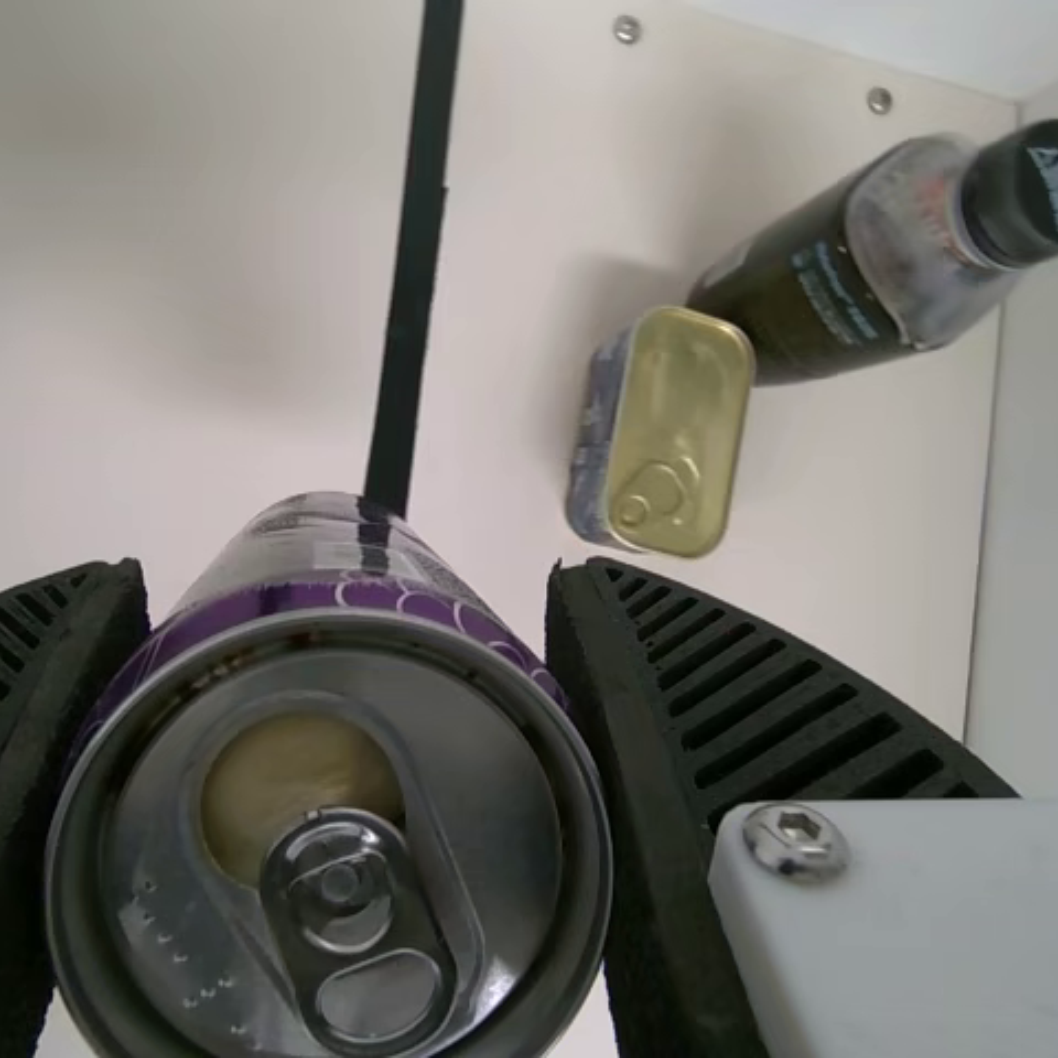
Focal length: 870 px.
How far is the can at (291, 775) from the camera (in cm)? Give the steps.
Real size ≈ 5.0 cm
Endpoints: (69, 775), (596, 775)
Size in the image = 596 - 69 = 527 px
Depth = focal length · real size / size in the image = 870 · 5.0 / 527 = 8.3 cm
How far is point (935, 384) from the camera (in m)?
0.438
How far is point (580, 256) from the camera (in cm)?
39.6
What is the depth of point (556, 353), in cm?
39.2
